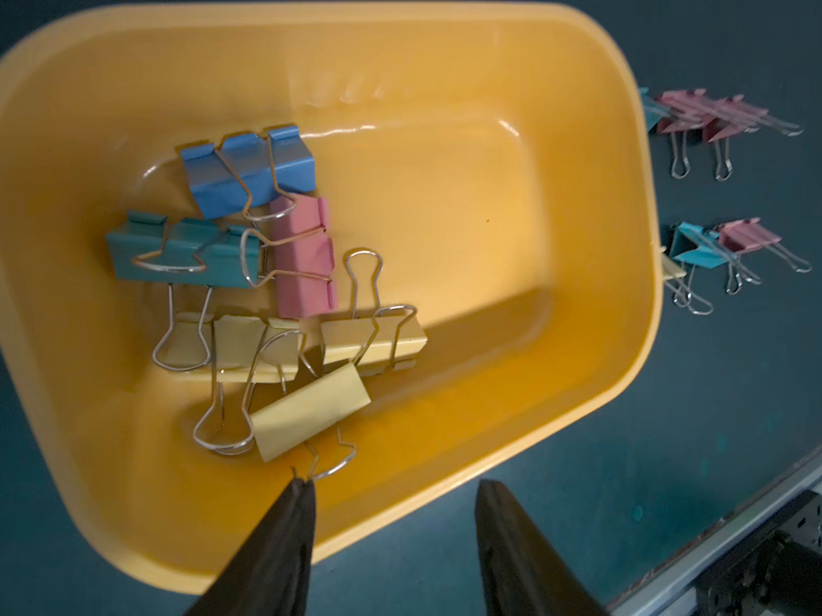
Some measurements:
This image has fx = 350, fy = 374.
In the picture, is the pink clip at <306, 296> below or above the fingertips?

above

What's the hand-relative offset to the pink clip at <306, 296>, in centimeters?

4.0 cm to the left / 2.1 cm up / 7.7 cm forward

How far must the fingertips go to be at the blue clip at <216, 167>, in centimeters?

13.5 cm

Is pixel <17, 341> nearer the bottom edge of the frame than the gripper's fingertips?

no

